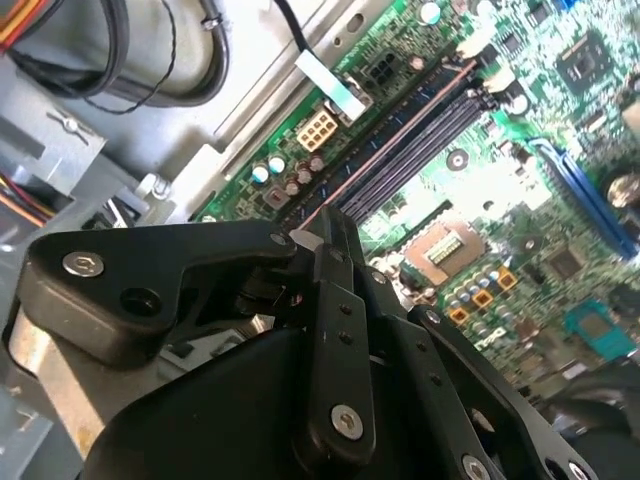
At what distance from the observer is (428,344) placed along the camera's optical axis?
0.093 metres

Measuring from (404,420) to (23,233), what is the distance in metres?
0.200

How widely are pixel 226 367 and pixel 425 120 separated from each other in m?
0.161

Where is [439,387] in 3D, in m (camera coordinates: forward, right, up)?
(0.079, 0.024, -0.030)

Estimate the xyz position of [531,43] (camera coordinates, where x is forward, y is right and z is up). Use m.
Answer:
(0.184, 0.100, 0.092)

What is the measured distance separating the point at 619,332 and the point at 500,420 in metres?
0.209

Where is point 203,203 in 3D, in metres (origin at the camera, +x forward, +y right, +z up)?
(0.221, -0.065, 0.020)

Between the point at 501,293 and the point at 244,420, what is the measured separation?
0.230m

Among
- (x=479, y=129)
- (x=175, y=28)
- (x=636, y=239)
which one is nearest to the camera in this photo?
(x=175, y=28)

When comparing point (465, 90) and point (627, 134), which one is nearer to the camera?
point (465, 90)

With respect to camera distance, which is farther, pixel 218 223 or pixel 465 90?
pixel 465 90

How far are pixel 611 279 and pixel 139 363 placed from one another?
0.288m

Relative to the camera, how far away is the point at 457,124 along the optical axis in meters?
0.194

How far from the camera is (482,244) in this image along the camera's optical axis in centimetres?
23.3

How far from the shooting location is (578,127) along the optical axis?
0.670 ft

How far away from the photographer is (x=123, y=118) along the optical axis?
20.2 centimetres

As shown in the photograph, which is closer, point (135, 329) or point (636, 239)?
point (135, 329)

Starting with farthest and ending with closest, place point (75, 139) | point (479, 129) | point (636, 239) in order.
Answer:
point (636, 239)
point (479, 129)
point (75, 139)

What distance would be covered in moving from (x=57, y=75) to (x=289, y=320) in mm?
149

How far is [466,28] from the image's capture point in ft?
0.586

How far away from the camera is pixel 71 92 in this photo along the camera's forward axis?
0.487 ft

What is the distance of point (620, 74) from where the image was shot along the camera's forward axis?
0.631 feet

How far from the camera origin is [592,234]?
0.774 feet
